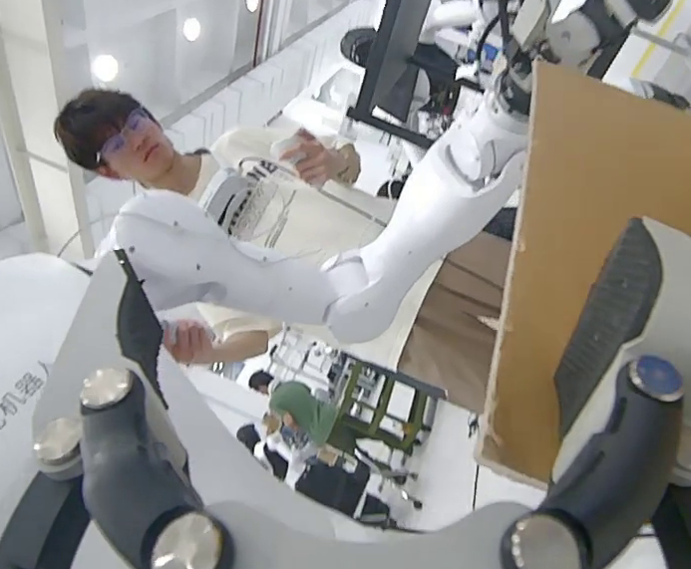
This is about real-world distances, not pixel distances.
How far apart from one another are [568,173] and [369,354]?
2.615 feet

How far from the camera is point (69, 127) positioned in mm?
956

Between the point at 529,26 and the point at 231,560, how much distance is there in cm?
42.1

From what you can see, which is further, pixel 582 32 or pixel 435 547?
pixel 582 32

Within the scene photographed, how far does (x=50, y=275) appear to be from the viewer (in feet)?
1.40

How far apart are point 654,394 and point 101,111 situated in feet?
3.58

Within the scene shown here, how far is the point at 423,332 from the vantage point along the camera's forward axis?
92.8 centimetres

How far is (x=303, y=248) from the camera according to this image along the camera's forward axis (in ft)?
3.05

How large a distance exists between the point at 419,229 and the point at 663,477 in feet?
1.87

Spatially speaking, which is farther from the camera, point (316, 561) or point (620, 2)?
point (620, 2)

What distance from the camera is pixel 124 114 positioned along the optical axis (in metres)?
0.97

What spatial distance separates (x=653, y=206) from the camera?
0.20 meters

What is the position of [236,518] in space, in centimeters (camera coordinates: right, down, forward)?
(-1.4, 3.1, 7.1)

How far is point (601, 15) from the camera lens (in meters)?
0.36

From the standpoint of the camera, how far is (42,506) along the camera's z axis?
8.1cm

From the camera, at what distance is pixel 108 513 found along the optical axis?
0.227 feet

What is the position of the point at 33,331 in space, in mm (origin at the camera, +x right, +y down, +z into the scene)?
(-228, 36, 378)

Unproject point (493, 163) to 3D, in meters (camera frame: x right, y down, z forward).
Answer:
(0.166, -0.127, 0.531)

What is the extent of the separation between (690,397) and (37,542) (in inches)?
3.96

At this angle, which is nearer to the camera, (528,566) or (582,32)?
(528,566)

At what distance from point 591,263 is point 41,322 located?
0.38 meters
